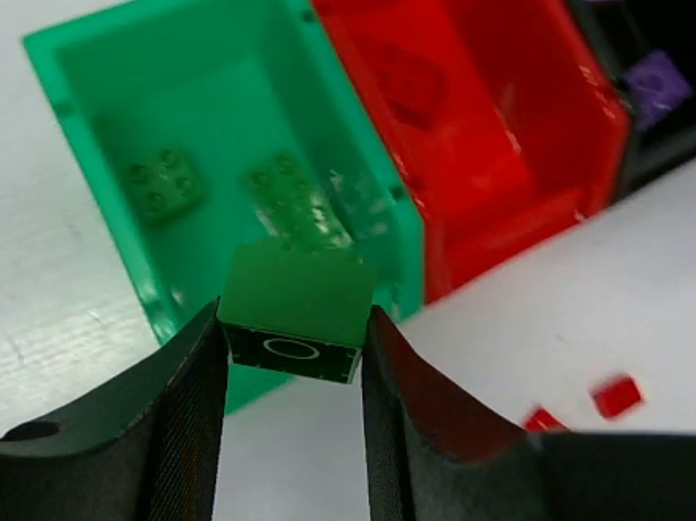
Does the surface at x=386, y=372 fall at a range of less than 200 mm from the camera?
Yes.
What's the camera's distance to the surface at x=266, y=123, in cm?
34.0 cm.
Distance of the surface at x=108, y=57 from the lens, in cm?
27.0 cm.
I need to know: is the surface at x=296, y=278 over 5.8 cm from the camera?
Yes.
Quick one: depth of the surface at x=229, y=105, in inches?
13.2 in.
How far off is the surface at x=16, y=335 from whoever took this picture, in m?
0.298 m.
